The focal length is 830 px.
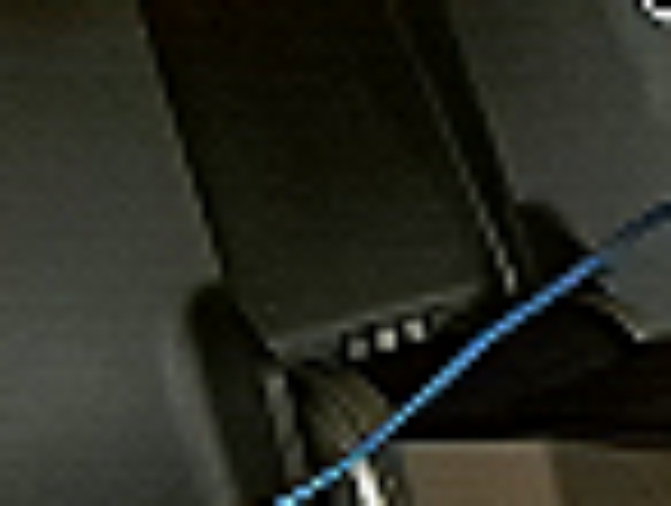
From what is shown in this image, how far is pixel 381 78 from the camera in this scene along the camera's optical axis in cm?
53.9

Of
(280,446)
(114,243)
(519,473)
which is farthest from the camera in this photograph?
(114,243)

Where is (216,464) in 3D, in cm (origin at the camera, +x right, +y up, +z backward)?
(-5.7, -10.2, -39.7)

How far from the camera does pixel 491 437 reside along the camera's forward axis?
30.2cm

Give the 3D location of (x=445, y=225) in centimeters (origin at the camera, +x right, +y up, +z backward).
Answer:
(6.8, 1.7, -52.0)

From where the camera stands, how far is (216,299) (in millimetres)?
420

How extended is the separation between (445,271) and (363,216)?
6.1 centimetres

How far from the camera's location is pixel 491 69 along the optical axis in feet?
1.742

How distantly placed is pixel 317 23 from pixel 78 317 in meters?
0.251

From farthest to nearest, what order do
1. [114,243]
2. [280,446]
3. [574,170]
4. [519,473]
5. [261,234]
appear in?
[574,170], [261,234], [114,243], [280,446], [519,473]

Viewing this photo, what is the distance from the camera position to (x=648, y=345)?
367 millimetres

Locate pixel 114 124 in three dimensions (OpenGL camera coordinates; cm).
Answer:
(-11.4, 6.6, -43.4)

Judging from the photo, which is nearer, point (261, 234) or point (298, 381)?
point (298, 381)

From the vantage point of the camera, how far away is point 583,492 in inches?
10.39

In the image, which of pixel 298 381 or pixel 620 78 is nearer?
pixel 298 381

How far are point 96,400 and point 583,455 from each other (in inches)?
9.29

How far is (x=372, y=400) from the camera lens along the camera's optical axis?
35.9 centimetres

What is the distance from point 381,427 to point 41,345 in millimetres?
176

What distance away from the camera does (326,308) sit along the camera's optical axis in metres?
0.475

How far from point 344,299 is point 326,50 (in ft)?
0.537

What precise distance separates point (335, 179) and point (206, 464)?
0.625 feet

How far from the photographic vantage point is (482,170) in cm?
52.5

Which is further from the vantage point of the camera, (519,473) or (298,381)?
(298,381)
